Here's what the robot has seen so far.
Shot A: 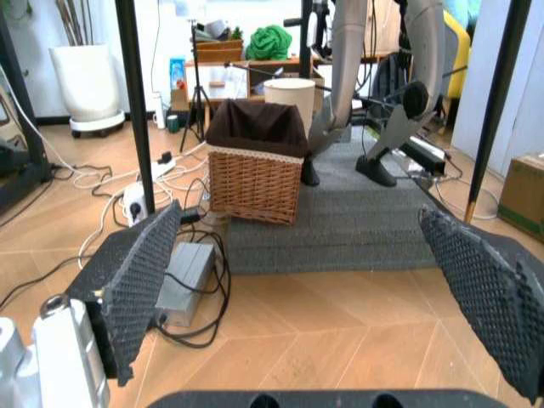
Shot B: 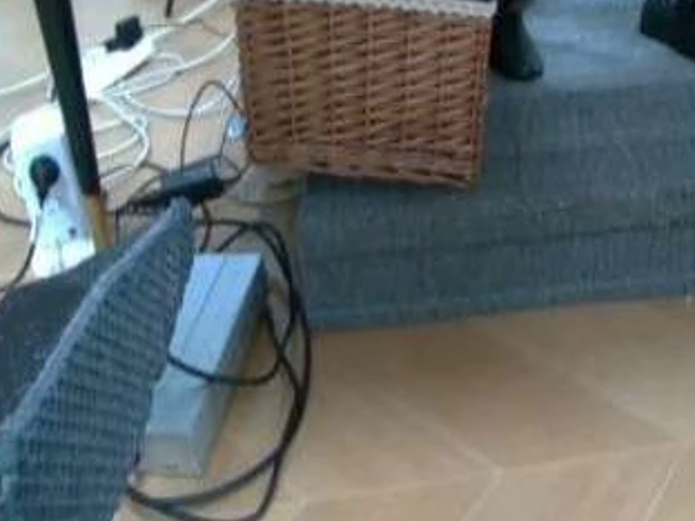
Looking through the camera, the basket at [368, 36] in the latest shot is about 81.6 centimetres away.
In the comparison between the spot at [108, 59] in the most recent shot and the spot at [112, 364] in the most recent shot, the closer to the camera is the spot at [112, 364] in the most recent shot.
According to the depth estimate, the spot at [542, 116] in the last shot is 98.8 centimetres from the camera.
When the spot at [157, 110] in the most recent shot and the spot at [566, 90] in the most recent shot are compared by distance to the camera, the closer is the spot at [566, 90] in the most recent shot.
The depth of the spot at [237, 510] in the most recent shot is 75.1 centimetres.
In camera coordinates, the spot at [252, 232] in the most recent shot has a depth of 109.5 centimetres.
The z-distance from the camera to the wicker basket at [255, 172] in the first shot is 87.0 centimetres.
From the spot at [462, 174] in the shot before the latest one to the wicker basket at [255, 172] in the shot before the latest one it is 127.3 centimetres.
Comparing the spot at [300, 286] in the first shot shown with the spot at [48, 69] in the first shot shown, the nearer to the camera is the spot at [300, 286] in the first shot shown.
